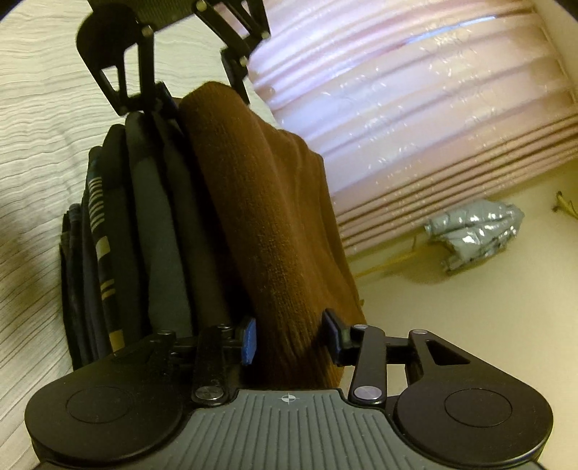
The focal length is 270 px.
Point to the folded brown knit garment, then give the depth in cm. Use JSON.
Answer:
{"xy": [267, 224], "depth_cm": 12.1}

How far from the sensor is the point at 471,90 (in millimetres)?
1185

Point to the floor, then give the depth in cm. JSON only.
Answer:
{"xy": [469, 325], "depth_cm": 125.7}

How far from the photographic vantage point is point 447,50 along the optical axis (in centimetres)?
114.1

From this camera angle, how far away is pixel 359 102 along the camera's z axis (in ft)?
4.945

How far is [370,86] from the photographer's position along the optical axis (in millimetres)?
1443

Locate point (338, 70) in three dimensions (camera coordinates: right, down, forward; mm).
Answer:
(301, -1193, 1467)

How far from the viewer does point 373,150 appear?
1.592 metres

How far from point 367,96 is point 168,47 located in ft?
4.019

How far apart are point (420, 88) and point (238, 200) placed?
1.773 metres

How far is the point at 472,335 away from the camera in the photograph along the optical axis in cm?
121.2

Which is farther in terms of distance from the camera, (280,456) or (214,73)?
(214,73)

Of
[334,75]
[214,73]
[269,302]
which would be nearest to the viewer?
[269,302]

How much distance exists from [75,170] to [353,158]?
1.572m

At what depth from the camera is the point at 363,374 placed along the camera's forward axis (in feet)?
0.218

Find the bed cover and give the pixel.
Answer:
(32, 144)

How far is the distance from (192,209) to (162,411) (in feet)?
0.348

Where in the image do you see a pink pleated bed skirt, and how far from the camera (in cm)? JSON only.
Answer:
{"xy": [415, 144], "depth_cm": 147.5}

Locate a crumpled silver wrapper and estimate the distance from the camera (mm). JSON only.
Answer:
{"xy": [473, 235], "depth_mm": 1293}

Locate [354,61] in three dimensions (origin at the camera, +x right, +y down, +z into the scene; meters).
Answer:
(0.403, -1.243, 1.408)

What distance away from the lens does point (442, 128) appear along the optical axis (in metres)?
1.370

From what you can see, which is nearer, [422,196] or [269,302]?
[269,302]
